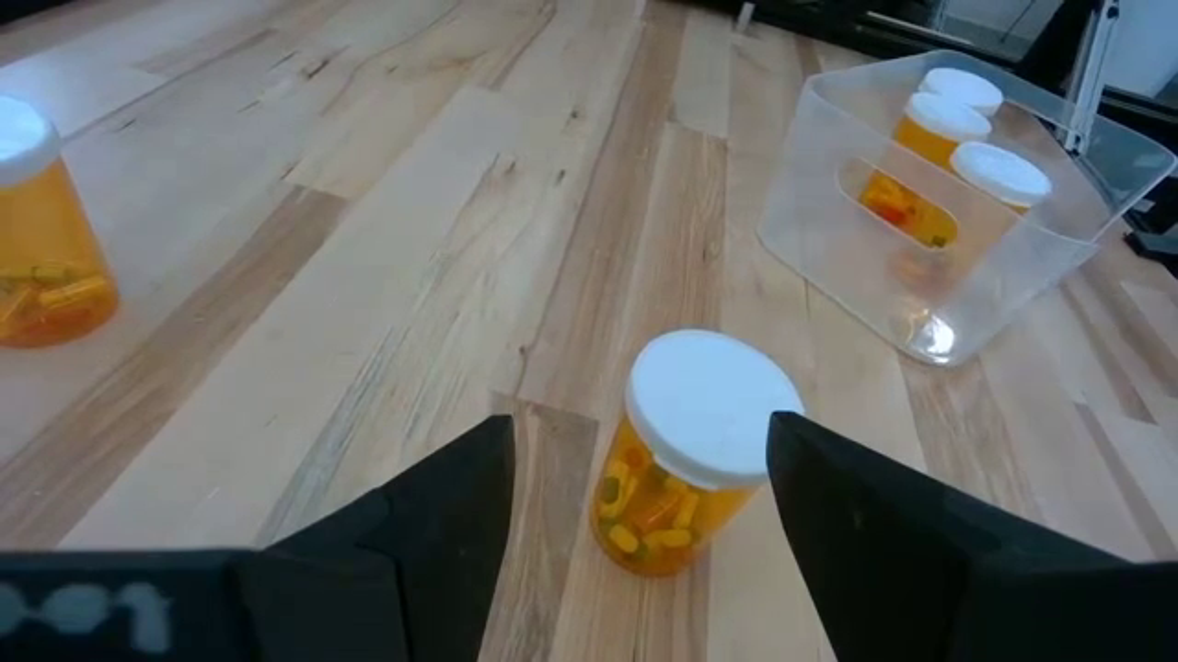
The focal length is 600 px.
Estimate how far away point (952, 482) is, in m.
0.240
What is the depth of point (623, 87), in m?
0.434
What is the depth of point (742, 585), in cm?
19.3
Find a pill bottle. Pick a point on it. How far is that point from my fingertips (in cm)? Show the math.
Where the fingertips would meet: at (649, 441), depth ≈ 11.0 cm
Pill bottle: at (685, 471), depth ≈ 14.3 cm
Ahead = object depth - fingertip depth = 14.3 - 11.0 = 3.3 cm
Right of the fingertips ≈ 1.2 cm
Down from the fingertips ≈ 1.3 cm
Total distance = sqrt(ahead^2 + right^2 + down^2) = sqrt(3.3^2 + 1.2^2 + 1.3^2) = 3.7 cm
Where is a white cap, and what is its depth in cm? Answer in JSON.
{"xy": [709, 387], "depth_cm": 15.5}
